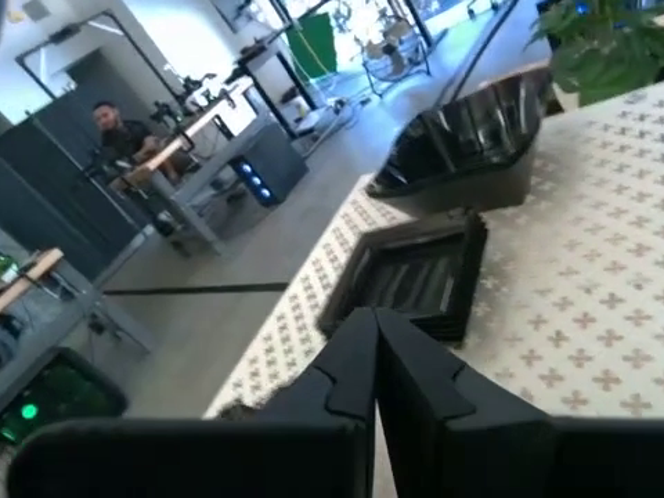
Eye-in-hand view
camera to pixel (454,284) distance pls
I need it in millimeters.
Roughly 175 mm
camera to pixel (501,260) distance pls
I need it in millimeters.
Roughly 201 mm
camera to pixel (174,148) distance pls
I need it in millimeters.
Roughly 3329 mm
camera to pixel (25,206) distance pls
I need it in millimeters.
Roughly 3305 mm
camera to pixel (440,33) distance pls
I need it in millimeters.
Roughly 4523 mm
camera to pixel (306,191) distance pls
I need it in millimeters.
Roughly 3387 mm
